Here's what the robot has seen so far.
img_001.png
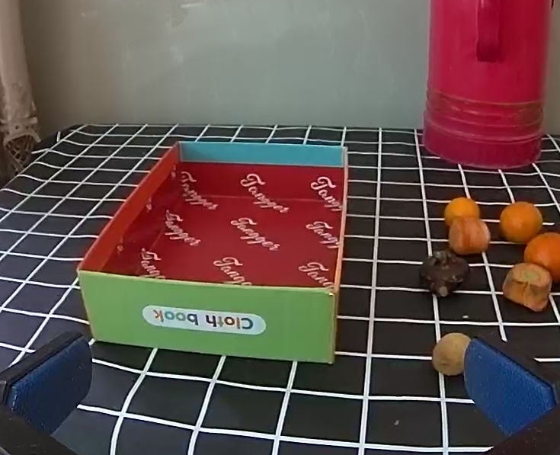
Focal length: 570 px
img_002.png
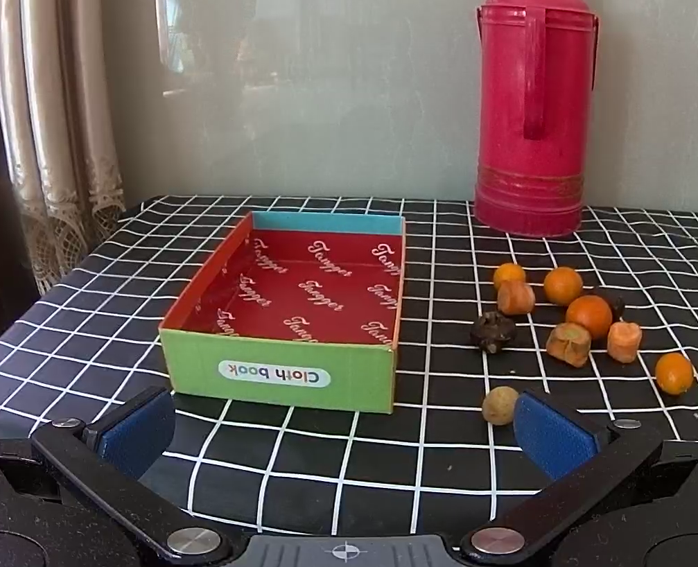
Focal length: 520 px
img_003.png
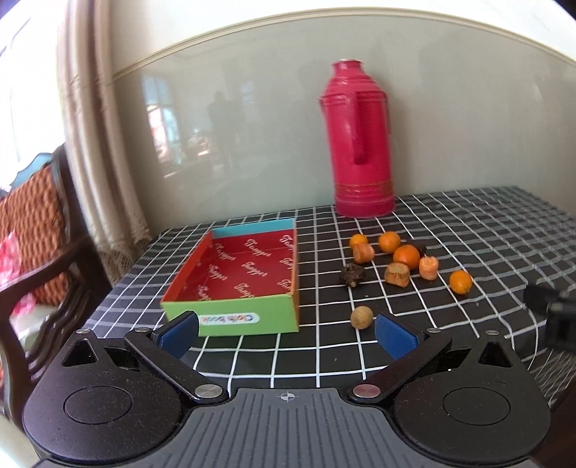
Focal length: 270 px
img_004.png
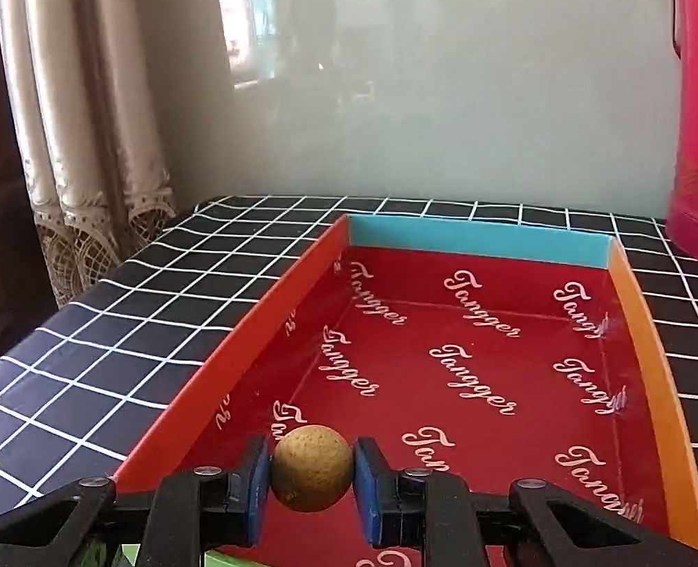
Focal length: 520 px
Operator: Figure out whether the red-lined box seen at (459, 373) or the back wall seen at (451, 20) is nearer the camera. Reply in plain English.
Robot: The red-lined box, by the look of it.
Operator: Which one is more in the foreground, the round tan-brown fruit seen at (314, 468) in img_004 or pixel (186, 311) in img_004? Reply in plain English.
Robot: The nearer one is the round tan-brown fruit seen at (314, 468) in img_004.
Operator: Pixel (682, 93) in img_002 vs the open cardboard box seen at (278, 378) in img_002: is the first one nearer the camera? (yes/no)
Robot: no
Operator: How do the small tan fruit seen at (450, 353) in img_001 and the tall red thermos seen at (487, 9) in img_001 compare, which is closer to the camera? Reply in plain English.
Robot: It looks like the small tan fruit is nearer.
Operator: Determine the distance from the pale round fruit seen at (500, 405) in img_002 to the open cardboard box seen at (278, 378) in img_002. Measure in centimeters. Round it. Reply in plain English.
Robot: About 15 cm apart.
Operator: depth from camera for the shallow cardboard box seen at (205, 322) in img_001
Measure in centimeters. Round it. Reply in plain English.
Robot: About 34 cm from the camera.
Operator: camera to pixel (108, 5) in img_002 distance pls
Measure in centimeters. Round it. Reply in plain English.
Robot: Maybe 69 cm.
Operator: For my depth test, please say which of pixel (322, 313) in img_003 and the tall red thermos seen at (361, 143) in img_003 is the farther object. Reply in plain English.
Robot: The farther one is the tall red thermos seen at (361, 143) in img_003.
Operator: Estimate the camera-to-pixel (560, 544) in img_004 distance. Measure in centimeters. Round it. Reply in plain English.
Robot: That's 7 cm.
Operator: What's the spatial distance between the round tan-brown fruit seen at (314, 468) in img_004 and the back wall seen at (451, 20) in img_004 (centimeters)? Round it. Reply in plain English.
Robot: roughly 48 cm
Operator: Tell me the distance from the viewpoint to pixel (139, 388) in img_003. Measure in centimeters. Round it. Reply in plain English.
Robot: About 6 cm from the camera.
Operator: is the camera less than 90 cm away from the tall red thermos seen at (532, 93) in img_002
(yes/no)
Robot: yes
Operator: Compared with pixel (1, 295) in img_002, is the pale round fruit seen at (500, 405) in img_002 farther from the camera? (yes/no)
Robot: no
